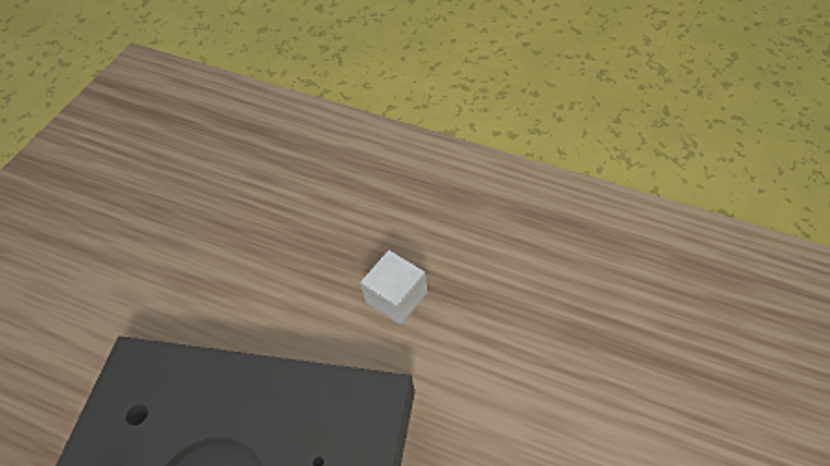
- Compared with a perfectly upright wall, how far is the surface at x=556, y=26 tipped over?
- 90 deg
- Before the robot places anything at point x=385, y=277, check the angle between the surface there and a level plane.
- 0 deg
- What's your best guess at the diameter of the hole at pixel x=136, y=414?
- 10 mm
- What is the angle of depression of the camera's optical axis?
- 55 deg
